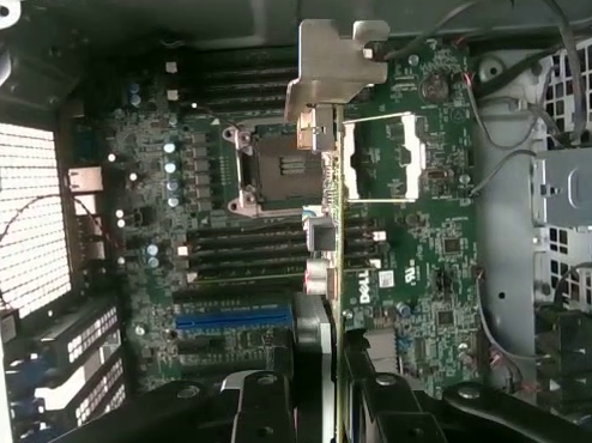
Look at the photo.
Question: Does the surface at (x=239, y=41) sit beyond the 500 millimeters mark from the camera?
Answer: No.

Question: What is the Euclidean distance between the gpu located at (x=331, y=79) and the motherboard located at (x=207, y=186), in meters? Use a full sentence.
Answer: The distance separating the gpu located at (x=331, y=79) and the motherboard located at (x=207, y=186) is roughly 0.246 meters.

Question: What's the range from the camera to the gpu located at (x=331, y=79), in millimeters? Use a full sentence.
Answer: From the lens, the gpu located at (x=331, y=79) is about 128 millimeters away.

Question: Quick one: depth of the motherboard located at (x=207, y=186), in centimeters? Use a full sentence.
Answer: From the lens, the motherboard located at (x=207, y=186) is about 36.2 centimeters away.

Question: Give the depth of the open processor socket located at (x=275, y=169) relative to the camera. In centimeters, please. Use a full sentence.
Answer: Measured from the camera, the open processor socket located at (x=275, y=169) is 36.3 centimeters away.

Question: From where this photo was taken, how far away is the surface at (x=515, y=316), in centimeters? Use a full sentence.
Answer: Looking through the camera, the surface at (x=515, y=316) is about 40.0 centimeters away.

